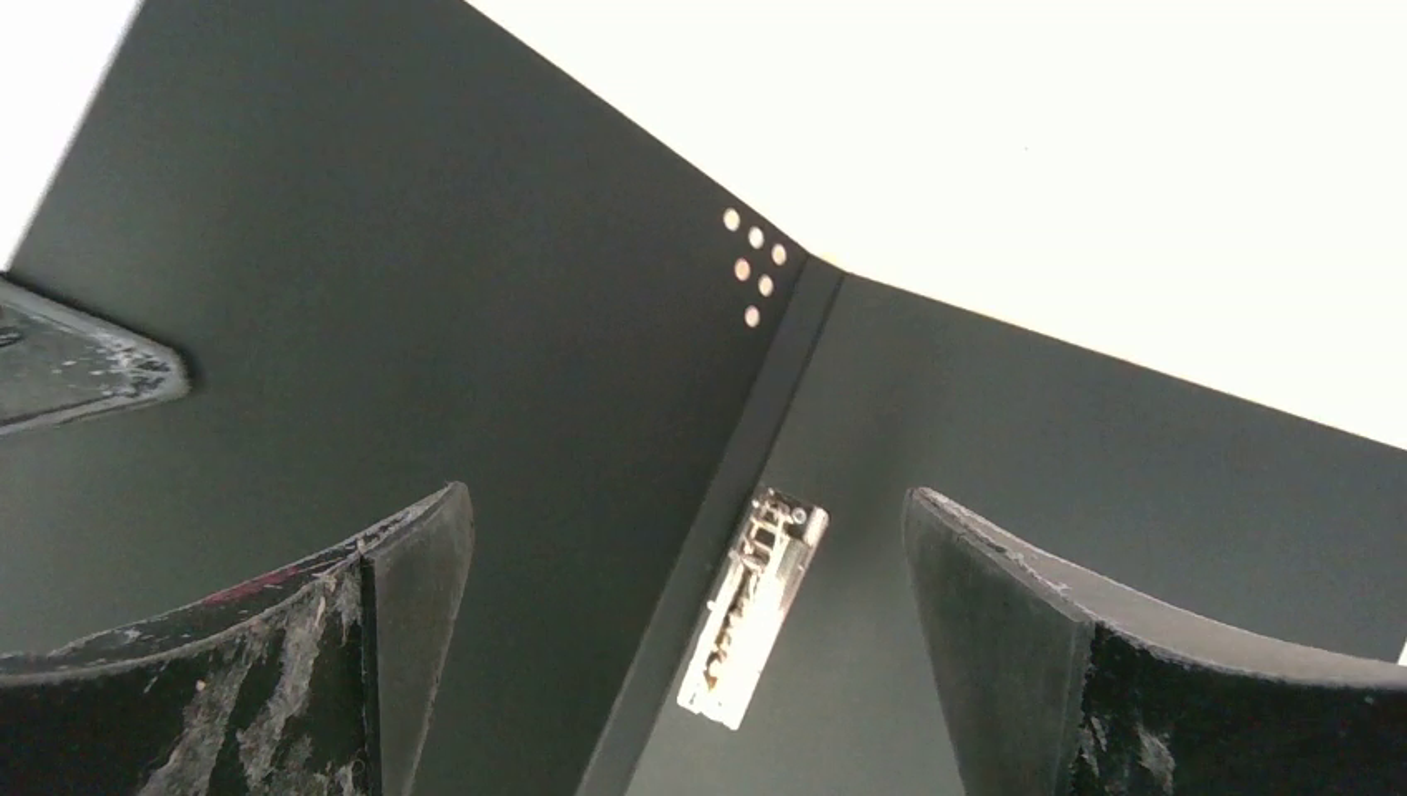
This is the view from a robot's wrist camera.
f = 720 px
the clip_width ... 33 millimeters
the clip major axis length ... 108 millimeters
